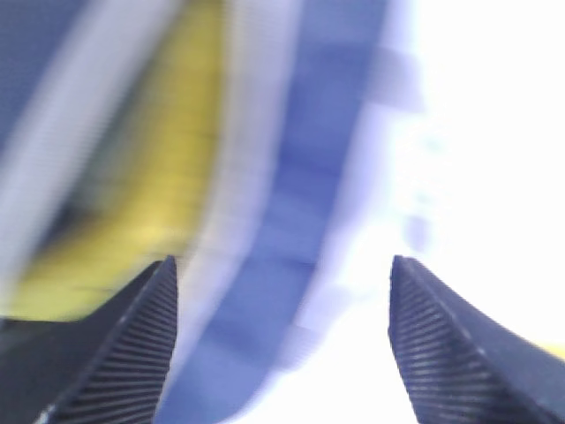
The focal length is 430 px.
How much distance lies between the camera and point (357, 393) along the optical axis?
28.5 cm

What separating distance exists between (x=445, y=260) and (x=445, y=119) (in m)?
0.09

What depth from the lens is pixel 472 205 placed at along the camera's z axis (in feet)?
0.86

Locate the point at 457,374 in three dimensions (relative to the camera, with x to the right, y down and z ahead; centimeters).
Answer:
(3.6, 3.7, 9.0)

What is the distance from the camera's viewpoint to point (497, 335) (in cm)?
8.1

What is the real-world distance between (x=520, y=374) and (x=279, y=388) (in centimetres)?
27.4

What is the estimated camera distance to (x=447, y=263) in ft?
0.87

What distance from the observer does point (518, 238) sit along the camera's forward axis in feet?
0.81

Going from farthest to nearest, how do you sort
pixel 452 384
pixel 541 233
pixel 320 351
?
pixel 320 351 > pixel 541 233 > pixel 452 384

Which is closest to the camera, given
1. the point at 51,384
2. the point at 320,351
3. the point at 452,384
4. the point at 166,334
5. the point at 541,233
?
the point at 51,384

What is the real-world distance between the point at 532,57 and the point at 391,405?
0.23m

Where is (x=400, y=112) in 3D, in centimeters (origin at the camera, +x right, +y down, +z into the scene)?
(8.0, -5.8, 30.0)

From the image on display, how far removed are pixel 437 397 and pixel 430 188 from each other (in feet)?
0.65

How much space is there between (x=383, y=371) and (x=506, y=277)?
0.10 metres

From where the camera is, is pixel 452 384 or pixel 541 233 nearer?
pixel 452 384

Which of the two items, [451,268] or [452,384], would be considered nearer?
[452,384]

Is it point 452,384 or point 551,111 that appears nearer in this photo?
point 452,384

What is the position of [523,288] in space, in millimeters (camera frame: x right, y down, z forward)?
(132, 51, 242)

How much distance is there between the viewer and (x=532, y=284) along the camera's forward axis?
0.24 metres

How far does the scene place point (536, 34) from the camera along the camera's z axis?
0.852 feet

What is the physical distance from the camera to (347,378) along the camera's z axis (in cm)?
29.0

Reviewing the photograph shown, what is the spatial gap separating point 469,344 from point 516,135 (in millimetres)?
210

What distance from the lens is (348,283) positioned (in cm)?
30.0
